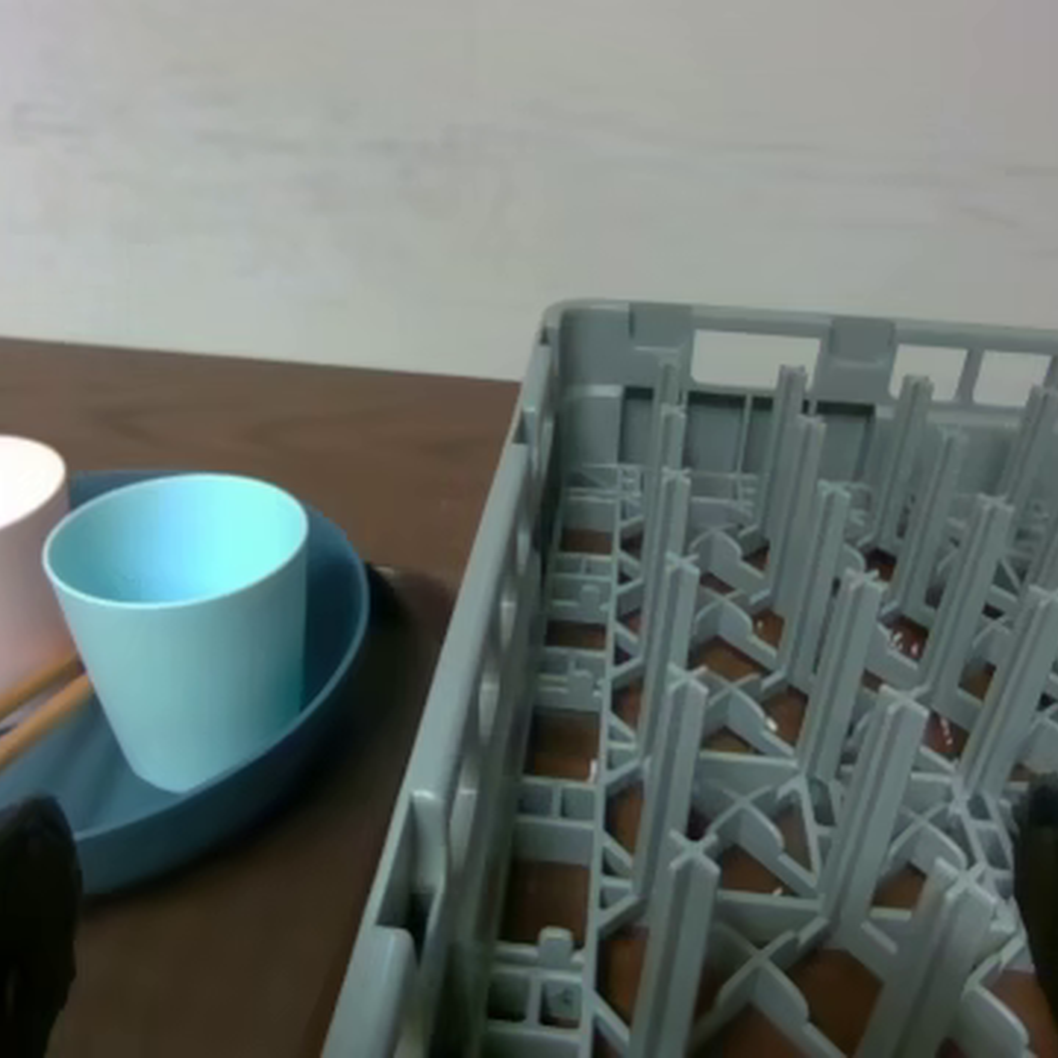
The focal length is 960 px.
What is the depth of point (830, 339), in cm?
43.6
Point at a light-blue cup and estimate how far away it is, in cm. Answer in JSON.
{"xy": [177, 553], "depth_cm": 31.4}
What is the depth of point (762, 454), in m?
0.464
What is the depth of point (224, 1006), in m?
0.251
